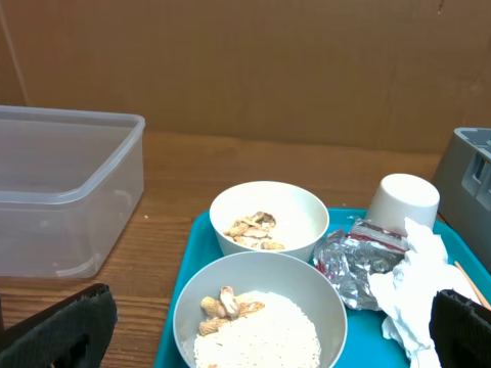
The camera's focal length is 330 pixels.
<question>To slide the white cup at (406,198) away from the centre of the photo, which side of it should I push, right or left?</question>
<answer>Left</answer>
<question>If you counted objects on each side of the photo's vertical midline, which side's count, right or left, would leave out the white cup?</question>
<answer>Left</answer>
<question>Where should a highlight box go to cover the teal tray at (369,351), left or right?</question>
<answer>Right</answer>
